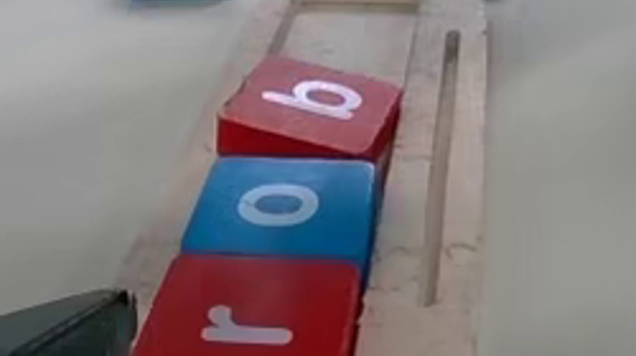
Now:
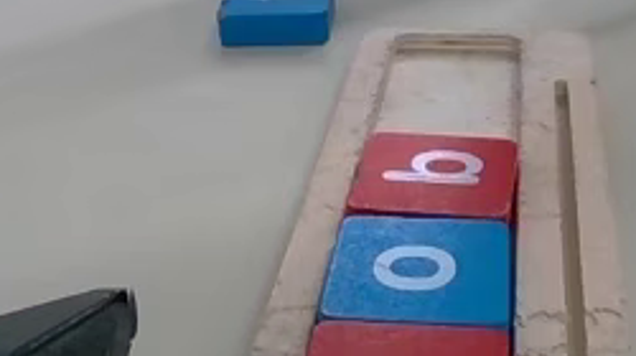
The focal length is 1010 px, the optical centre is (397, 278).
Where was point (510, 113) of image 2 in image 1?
[401, 62]
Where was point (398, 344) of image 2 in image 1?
[251, 275]
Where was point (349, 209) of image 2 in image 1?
[224, 150]
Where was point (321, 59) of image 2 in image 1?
[227, 10]
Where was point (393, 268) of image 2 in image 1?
[257, 205]
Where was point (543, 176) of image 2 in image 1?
[421, 121]
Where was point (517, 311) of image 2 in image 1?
[376, 246]
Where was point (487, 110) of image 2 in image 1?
[379, 60]
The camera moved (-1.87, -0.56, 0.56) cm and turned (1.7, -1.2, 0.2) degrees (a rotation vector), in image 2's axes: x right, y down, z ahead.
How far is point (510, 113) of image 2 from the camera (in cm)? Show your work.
Match in image 1: (401, 62)
Lens distortion: small
With the camera's turn undone = (401, 62) rotated by (-1.7, 1.2, -0.2) degrees = (421, 93)
Parallax in x = 421 - 510 = -89 px
Pixels from centre = 421 - 397 = 24 px
Depth = (focal length · move right - pixels from centre · move ahead) / parallax = (1010 · (-1.87) - 24 · 0.56) / (-89) = (-1888.7 - 13.44) / (-89) = -1902.14 / (-89) = 21.4 cm
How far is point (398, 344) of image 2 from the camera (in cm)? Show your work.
Match in image 1: (251, 275)
Lens distortion: small
With the camera's turn undone = (251, 275) rotated by (-1.7, 1.2, -0.2) degrees = (273, 305)
Parallax in x = 273 - 398 = -125 px
Pixels from centre = 273 - 397 = -124 px
Depth = (focal length · move right - pixels from centre · move ahead) / parallax = (1010 · (-1.87) - (-124) · 0.56) / (-125) = (-1888.7 - (-69.44)) / (-125) = -1819.26 / (-125) = 14.6 cm
